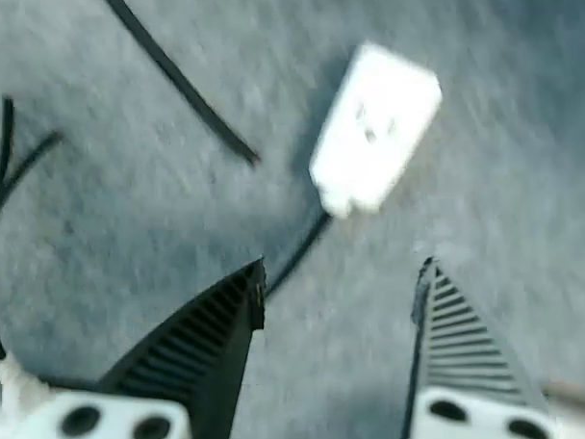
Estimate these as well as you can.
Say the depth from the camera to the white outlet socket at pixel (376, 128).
17.7 centimeters, roughly.
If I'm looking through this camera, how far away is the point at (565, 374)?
It's roughly 20.0 centimeters from the lens.
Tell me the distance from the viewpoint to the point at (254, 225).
About 21.8 centimeters.
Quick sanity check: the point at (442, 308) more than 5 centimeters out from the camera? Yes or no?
yes
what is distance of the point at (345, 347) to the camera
Somewhere near 22.8 centimeters.
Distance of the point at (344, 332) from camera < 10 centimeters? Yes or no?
no
